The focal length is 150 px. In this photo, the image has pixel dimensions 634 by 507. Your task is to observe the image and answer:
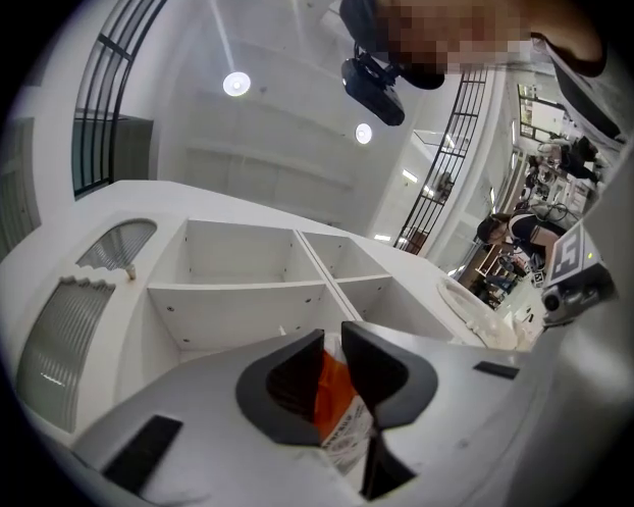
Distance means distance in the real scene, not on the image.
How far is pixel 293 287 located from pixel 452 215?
3.676 metres

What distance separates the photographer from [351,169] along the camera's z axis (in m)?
3.319

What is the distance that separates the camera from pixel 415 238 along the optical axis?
132.71 inches

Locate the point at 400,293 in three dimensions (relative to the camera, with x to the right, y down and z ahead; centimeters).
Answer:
(28.3, 13.7, 47.6)

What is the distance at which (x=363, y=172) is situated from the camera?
10.962 ft

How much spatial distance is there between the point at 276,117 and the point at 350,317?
3296 millimetres

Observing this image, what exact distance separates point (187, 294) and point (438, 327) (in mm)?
624

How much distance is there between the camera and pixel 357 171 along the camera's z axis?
340.9 centimetres

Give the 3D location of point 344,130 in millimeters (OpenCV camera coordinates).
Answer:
(560, -2648, 2736)

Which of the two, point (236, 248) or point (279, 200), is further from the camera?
point (279, 200)

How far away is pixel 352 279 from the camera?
438 mm

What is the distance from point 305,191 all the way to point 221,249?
9.894 ft

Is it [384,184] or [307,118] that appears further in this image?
[384,184]

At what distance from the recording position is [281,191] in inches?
118.11

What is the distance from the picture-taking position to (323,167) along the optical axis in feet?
10.044

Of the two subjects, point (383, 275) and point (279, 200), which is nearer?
point (383, 275)

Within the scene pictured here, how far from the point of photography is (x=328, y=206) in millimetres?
3620

